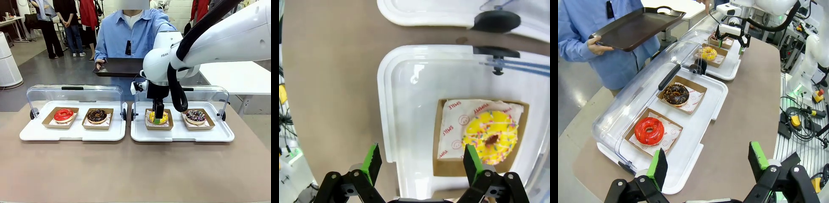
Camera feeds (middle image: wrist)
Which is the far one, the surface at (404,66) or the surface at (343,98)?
the surface at (343,98)
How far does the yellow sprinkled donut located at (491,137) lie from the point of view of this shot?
21 cm
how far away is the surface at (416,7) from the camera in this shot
18 cm
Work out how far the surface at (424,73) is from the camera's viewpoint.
21 cm
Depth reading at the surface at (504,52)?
14 cm
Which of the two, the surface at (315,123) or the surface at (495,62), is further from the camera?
the surface at (315,123)
